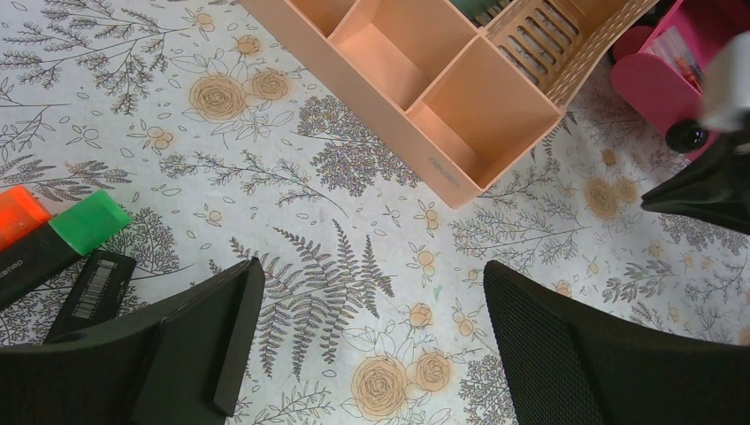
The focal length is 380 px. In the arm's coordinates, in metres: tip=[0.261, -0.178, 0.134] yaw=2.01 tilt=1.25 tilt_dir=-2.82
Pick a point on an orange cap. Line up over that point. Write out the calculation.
Orange cap: at (18, 217)
Spot straight below the gripper: (312, 303)
Gap right in the picture: about -0.169 m
Gap up in the picture: about 0.036 m
Picture right, in the arm's axes = (cos(yaw), sin(yaw)) = (cos(2.01), sin(2.01)) = (-0.425, 0.905)
Picture up, in the arm's axes = (-sin(yaw), cos(yaw)) = (-0.905, -0.425)
Move = gap right * picture right + gap up * picture up = -0.169 * (-0.425, 0.905) + 0.036 * (-0.905, -0.425) = (0.039, -0.168) m
New position = tip + move = (0.261, -0.178) + (0.039, -0.168) = (0.300, -0.346) m
Length of the move = sqrt(0.039^2 + (-0.168)^2) = 0.172 m
Lined up before the move (within 0.02 m)? 0.172 >= 0.02, so no
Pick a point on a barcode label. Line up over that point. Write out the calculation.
Barcode label: at (92, 287)
Spot straight below the gripper: (312, 303)
Gap right in the picture: about -0.126 m
Gap up in the picture: about 0.001 m
Picture right, in the arm's axes = (cos(yaw), sin(yaw)) = (cos(2.01), sin(2.01)) = (-0.425, 0.905)
Picture up, in the arm's axes = (-sin(yaw), cos(yaw)) = (-0.905, -0.425)
Move = gap right * picture right + gap up * picture up = -0.126 * (-0.425, 0.905) + 0.001 * (-0.905, -0.425) = (0.053, -0.114) m
New position = tip + move = (0.261, -0.178) + (0.053, -0.114) = (0.314, -0.292) m
Length of the move = sqrt(0.053^2 + (-0.114)^2) = 0.126 m
Lined up before the move (within 0.02 m)? 0.126 >= 0.02, so no
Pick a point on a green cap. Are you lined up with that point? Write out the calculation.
Green cap: at (89, 222)
Spot straight below the gripper: (312, 303)
Gap right in the picture: about -0.134 m
Gap up in the picture: about 0.037 m
Picture right, in the arm's axes = (cos(yaw), sin(yaw)) = (cos(2.01), sin(2.01)) = (-0.425, 0.905)
Picture up, in the arm's axes = (-sin(yaw), cos(yaw)) = (-0.905, -0.425)
Move = gap right * picture right + gap up * picture up = -0.134 * (-0.425, 0.905) + 0.037 * (-0.905, -0.425) = (0.023, -0.137) m
New position = tip + move = (0.261, -0.178) + (0.023, -0.137) = (0.284, -0.315) m
Length of the move = sqrt(0.023^2 + (-0.137)^2) = 0.139 m
Lined up (within 0.02 m)? 0.139 >= 0.02, so no
